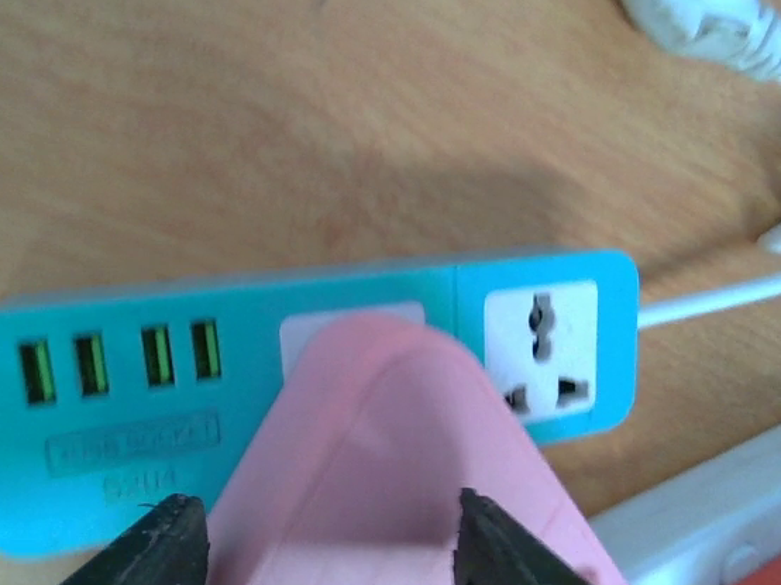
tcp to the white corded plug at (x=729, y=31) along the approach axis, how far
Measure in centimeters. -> 9.6 centimeters
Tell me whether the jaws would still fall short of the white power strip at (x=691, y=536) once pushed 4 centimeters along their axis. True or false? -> true
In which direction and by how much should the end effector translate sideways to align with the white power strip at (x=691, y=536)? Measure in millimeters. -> right by 111 millimeters
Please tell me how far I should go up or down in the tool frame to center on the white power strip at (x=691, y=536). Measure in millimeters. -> down by 57 millimeters
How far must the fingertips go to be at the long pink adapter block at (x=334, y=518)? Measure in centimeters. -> 0.4 centimeters
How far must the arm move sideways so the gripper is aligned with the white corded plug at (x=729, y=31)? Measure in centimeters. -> right by 10.5 centimeters
